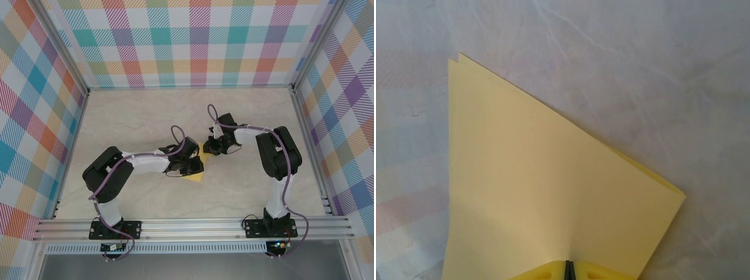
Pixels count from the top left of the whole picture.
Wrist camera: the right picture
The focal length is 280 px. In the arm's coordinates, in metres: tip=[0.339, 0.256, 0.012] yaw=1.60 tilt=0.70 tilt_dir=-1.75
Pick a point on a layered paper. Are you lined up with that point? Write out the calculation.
Layered paper: at (541, 176)
Where the gripper would land if it went straight down: (573, 272)
Error right in the image ≈ -0.012 m
Error up in the image ≈ 0.032 m
Image right, in the arm's axes = (cos(yaw), sin(yaw)) = (cos(1.60), sin(1.60)) = (-0.029, 1.000)
Image up, in the arm's axes = (-sin(yaw), cos(yaw)) = (-1.000, -0.029)
Move = error right × image right + error up × image up = -0.012 × (-0.029, 1.000) + 0.032 × (-1.000, -0.029) = (-0.032, -0.013) m
New position = tip + move = (0.339, 0.256) + (-0.032, -0.013) = (0.307, 0.243) m
Length of the move = √((-0.032)² + (-0.013)²) = 0.035 m
Lined up (within 0.02 m)? 0.035 ≥ 0.02, so no
